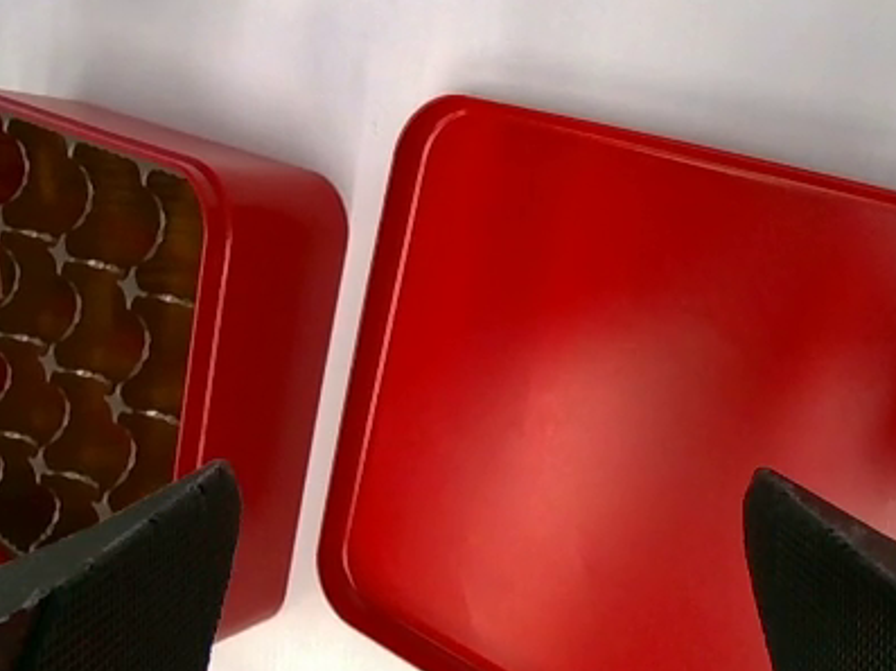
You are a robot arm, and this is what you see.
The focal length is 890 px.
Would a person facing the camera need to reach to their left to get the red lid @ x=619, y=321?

yes

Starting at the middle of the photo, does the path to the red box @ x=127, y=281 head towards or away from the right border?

away from

